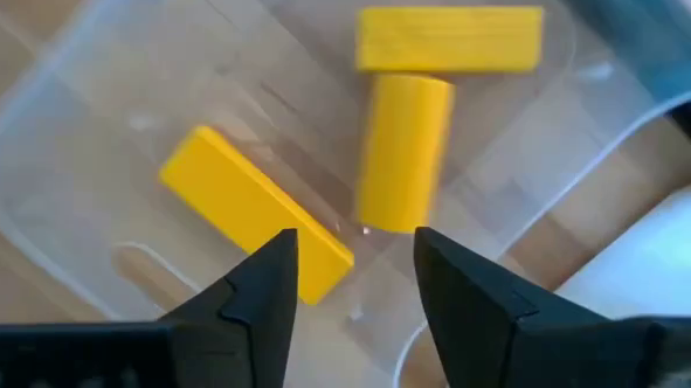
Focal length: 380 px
(1) Viewed from the camera, which direction does the yellow bar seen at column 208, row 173 move if it trades places with the yellow cylinder seen at column 406, row 137: right or left?
A. left
B. right
Solution: B. right
(2) From the viewpoint of someone looking back toward the camera, is the yellow cylinder seen at column 406, row 137 left of the yellow bar?
A. no
B. yes
Solution: B. yes
